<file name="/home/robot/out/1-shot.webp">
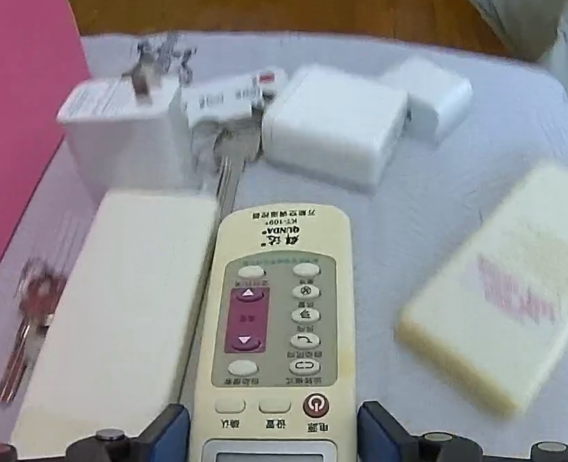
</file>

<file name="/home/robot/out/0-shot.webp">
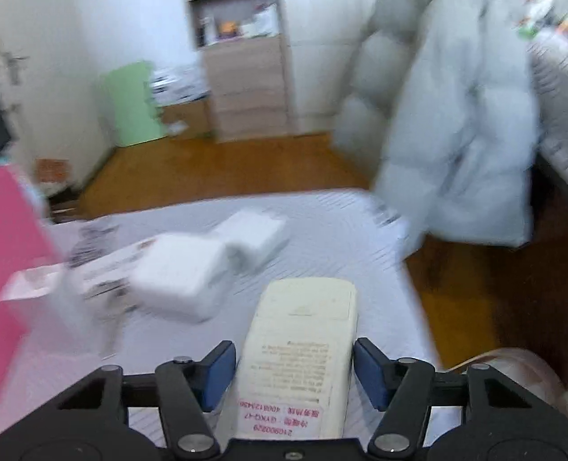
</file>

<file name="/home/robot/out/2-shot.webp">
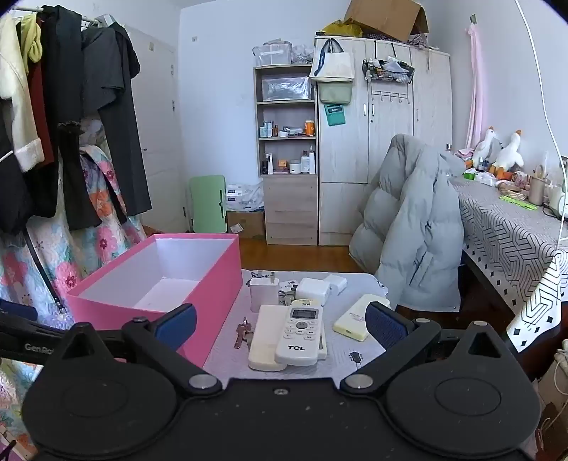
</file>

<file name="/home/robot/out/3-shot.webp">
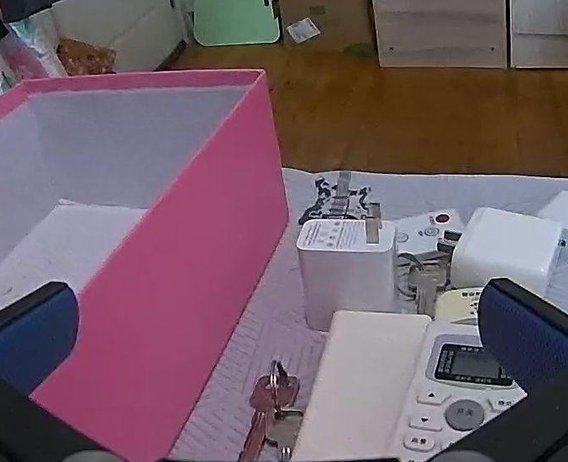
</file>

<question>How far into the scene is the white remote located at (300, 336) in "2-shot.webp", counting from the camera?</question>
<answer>The white remote located at (300, 336) in "2-shot.webp" is at a depth of 34.5 centimeters.</answer>
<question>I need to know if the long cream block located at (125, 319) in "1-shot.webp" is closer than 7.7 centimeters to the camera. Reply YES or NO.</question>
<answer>NO</answer>
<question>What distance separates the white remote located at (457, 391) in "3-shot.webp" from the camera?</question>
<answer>The camera sees the white remote located at (457, 391) in "3-shot.webp" at a depth of 25.1 centimeters.</answer>
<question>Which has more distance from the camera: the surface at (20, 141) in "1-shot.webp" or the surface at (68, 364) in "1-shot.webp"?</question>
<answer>Between the surface at (68, 364) in "1-shot.webp" and the surface at (20, 141) in "1-shot.webp", the more distant from the lens is the surface at (20, 141) in "1-shot.webp".</answer>
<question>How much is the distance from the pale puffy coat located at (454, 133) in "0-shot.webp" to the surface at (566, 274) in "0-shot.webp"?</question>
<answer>The distance of the pale puffy coat located at (454, 133) in "0-shot.webp" from the surface at (566, 274) in "0-shot.webp" is about 39.0 centimeters.</answer>
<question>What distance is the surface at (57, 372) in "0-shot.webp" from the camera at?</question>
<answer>Seen from the camera, the surface at (57, 372) in "0-shot.webp" lies at a depth of 16.3 centimeters.</answer>
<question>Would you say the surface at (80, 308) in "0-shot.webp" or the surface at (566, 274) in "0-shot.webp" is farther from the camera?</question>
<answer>Between the surface at (80, 308) in "0-shot.webp" and the surface at (566, 274) in "0-shot.webp", the greater distance from the camera belongs to the surface at (566, 274) in "0-shot.webp".</answer>
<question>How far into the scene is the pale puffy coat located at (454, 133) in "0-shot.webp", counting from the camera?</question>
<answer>The pale puffy coat located at (454, 133) in "0-shot.webp" appears at a camera distance of 50.7 centimeters.</answer>
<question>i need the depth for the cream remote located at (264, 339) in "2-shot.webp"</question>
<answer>The cream remote located at (264, 339) in "2-shot.webp" sits 36.5 centimeters from the camera.</answer>
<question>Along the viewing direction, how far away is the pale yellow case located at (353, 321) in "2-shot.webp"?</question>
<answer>Seen from the camera, the pale yellow case located at (353, 321) in "2-shot.webp" lies at a depth of 39.8 centimeters.</answer>
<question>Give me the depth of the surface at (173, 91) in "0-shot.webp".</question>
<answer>Relative to the camera, the surface at (173, 91) in "0-shot.webp" sits at a depth of 187.6 centimeters.</answer>
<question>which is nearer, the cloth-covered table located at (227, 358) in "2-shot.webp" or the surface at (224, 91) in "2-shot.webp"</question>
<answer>Between the cloth-covered table located at (227, 358) in "2-shot.webp" and the surface at (224, 91) in "2-shot.webp", the lens is nearest to the cloth-covered table located at (227, 358) in "2-shot.webp".</answer>
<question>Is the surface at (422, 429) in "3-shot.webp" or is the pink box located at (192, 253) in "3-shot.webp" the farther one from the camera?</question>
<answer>Out of the surface at (422, 429) in "3-shot.webp" and the pink box located at (192, 253) in "3-shot.webp", the one further from the camera is the pink box located at (192, 253) in "3-shot.webp".</answer>
